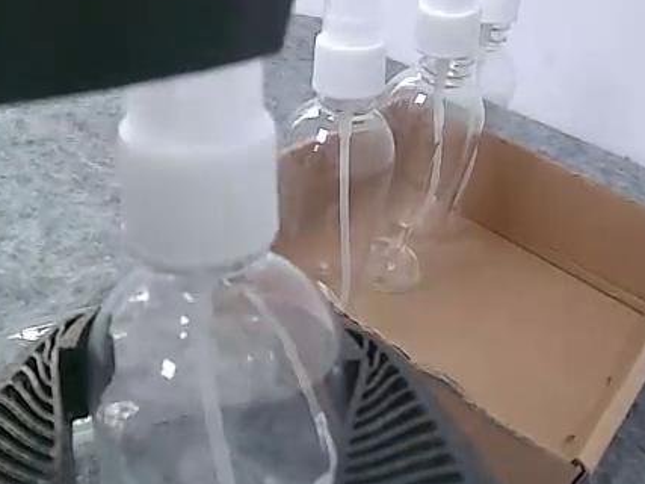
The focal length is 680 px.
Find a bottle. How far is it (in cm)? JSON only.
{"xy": [339, 144], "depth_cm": 23.0}
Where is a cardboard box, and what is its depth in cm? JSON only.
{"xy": [547, 306], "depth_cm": 31.3}
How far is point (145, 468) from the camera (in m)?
0.11
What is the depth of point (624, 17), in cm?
40.6
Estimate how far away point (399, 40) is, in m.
0.51
